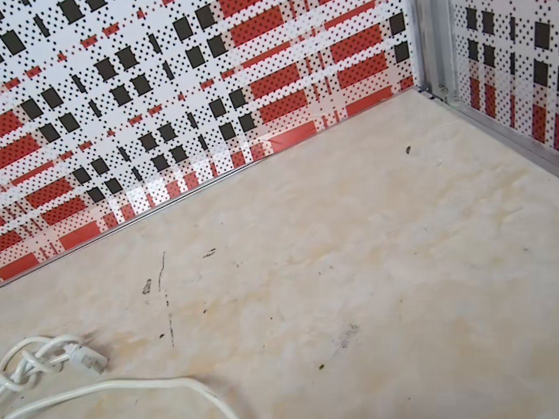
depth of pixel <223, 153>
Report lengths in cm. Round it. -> Its depth is about 60 cm.
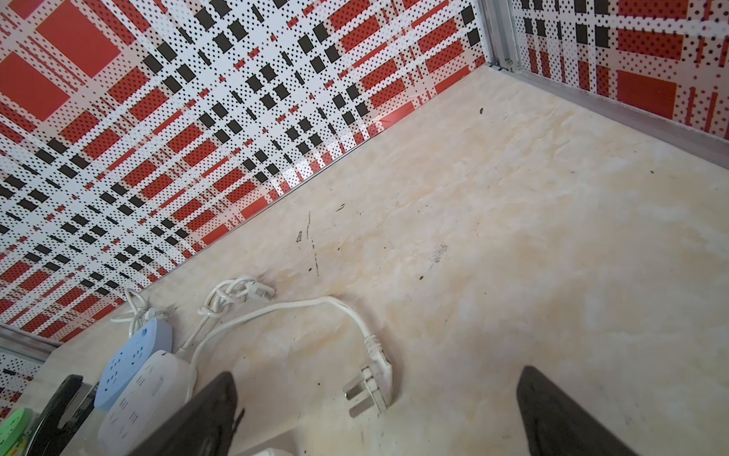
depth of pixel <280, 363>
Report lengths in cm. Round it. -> Its depth is about 30 cm.
